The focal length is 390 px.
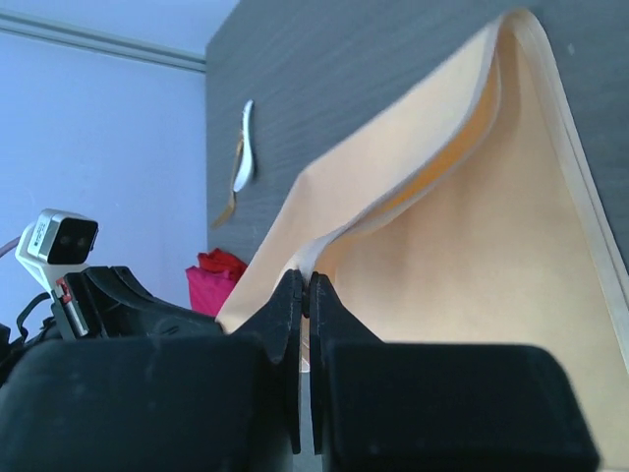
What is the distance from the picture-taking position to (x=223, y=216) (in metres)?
0.67

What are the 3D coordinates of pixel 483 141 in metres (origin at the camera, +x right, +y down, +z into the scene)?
(0.110, -0.062, 0.251)

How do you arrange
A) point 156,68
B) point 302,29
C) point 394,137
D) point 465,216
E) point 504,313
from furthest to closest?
point 156,68, point 302,29, point 394,137, point 465,216, point 504,313

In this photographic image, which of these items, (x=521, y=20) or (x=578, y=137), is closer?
(x=578, y=137)

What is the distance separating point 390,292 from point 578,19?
0.21 m

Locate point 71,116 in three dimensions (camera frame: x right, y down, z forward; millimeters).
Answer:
(-451, -219, 702)

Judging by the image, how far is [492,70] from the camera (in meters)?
0.23

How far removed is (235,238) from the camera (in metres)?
0.64

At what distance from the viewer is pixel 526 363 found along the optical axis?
3.3 cm

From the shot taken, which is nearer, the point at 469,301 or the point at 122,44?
the point at 469,301

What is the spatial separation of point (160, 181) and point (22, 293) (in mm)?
314

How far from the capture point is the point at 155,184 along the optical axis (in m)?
0.78

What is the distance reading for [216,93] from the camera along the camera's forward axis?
0.71m

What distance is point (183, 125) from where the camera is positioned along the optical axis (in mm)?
809

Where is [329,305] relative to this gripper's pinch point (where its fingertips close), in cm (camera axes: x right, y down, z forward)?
(0.7, 0.1, -4.4)

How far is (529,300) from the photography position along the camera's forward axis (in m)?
0.23

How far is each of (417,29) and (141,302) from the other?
309 mm

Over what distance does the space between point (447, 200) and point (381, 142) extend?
86 mm

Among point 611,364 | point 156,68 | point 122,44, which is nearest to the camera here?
point 611,364

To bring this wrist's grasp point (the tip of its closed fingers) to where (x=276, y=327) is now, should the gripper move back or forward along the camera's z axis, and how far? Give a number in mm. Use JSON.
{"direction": "back", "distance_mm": 61}

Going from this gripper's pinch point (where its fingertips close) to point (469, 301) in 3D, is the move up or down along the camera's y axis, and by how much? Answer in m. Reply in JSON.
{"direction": "down", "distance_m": 0.027}

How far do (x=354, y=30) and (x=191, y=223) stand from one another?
573 millimetres

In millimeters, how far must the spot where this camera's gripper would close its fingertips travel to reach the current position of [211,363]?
117

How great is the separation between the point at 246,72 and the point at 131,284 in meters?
0.40

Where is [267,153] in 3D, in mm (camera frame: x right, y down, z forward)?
(-66, -113, 532)

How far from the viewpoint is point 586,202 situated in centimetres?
20.2

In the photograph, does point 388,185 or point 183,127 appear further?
point 183,127
